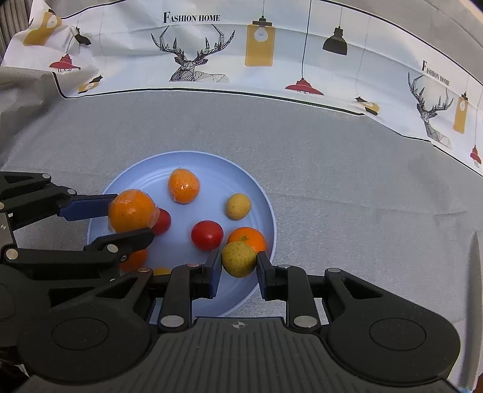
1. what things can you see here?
a black gripper, a plate, several small round fruit-like items, a grey surface and a white strip with printed pictures.
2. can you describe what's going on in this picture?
a black gripper is reaching over a light blue plate of small round fruit-like items, with a yellowish one between its fingertips. the plate sits on a grey surface, and a printed white strip runs along the far side.
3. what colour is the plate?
light blue
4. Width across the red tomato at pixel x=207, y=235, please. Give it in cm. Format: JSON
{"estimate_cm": 3.2}
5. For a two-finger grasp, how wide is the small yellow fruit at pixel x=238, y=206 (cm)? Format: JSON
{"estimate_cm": 3.0}
